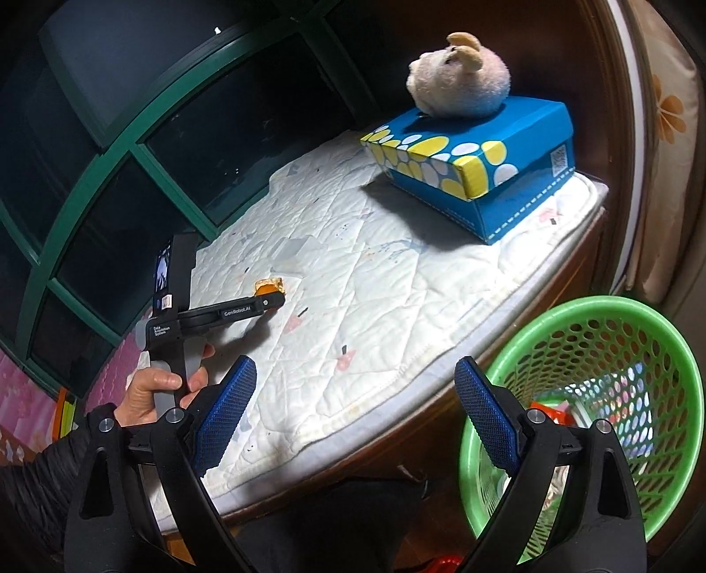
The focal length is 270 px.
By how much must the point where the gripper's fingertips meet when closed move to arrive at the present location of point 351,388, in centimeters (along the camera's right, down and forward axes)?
(-0.4, 4.5, 7.5)

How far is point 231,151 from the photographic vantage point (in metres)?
0.67

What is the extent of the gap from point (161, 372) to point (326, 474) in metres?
0.17

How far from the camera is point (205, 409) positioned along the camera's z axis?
0.07m

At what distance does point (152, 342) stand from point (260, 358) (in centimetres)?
12.8

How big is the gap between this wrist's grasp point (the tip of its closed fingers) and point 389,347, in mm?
87

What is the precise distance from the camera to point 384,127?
12.76 inches

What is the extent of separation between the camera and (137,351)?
553 mm

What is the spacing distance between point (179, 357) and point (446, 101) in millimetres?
349

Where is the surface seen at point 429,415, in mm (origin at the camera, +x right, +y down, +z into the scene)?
(65, 115, 212)

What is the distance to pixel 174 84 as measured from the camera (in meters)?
0.46

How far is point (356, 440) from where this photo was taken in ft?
0.60

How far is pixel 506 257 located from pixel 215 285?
1.638 ft

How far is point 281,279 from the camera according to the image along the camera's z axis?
0.35 metres

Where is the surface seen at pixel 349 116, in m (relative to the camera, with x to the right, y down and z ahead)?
(-0.018, -0.541, 0.754)

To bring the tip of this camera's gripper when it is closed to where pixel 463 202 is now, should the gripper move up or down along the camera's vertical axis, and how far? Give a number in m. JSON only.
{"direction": "up", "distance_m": 0.105}

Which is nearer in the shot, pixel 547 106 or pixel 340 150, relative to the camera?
pixel 547 106

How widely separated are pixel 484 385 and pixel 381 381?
116 mm

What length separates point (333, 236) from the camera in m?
0.37

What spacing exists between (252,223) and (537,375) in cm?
64.7

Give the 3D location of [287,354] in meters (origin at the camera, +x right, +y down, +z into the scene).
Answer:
(-0.070, 0.072, 0.266)

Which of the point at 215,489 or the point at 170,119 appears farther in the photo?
the point at 170,119

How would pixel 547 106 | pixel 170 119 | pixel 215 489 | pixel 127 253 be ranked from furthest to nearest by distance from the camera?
pixel 127 253, pixel 170 119, pixel 215 489, pixel 547 106

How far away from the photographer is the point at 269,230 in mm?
519

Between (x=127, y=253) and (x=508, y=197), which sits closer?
(x=508, y=197)

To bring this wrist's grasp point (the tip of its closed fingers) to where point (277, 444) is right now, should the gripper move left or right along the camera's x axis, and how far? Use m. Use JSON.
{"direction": "left", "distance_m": 0.068}

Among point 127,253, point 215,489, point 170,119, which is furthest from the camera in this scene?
point 127,253
